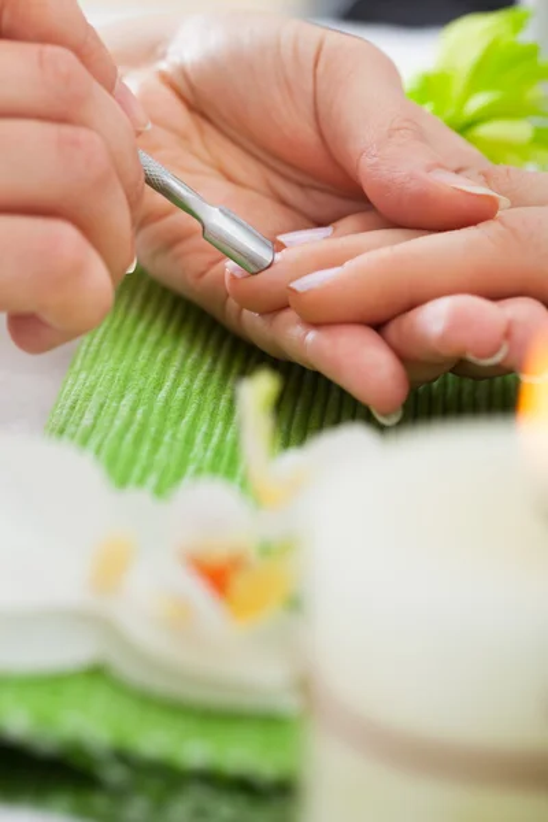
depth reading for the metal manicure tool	55.0 centimeters
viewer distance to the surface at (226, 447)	50.2 centimeters
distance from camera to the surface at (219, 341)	58.4 centimeters
